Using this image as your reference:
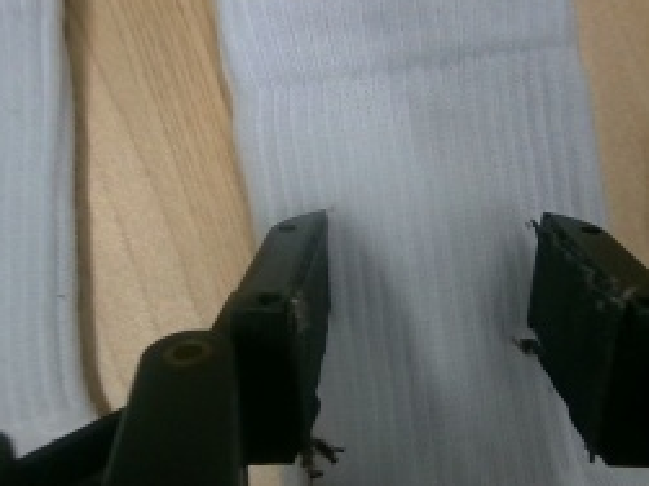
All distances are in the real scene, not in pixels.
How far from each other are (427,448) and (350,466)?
1.6cm

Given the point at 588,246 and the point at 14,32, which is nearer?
the point at 588,246

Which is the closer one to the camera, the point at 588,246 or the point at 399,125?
the point at 588,246

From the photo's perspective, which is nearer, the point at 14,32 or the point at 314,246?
the point at 314,246

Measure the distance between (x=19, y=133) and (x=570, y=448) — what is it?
12.1 cm

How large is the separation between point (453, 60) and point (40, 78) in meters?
0.08

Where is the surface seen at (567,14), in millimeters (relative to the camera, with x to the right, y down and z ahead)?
(52, -49, 114)

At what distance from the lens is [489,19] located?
0.373 ft

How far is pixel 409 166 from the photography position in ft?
0.37

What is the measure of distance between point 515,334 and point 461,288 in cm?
1.7

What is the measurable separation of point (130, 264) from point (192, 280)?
0.042 ft

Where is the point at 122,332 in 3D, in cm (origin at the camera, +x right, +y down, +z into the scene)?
(-4.0, 1.8, 11.7)

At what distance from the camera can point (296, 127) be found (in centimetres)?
11.6

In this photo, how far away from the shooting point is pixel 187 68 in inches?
4.64

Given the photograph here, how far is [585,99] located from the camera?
113 millimetres

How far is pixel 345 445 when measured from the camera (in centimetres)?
11.3

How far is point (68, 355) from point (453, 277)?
0.254ft

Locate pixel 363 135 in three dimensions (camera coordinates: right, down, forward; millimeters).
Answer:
(8, -22, 115)

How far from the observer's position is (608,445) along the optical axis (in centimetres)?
7.0

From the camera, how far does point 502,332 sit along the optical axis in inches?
3.82

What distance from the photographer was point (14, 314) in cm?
11.6
